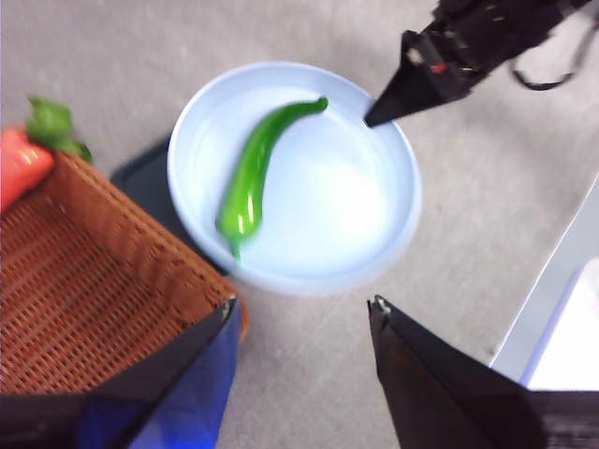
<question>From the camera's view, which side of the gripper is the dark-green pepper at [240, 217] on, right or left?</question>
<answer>left</answer>
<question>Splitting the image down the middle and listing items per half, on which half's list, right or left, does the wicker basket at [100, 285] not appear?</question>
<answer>right</answer>
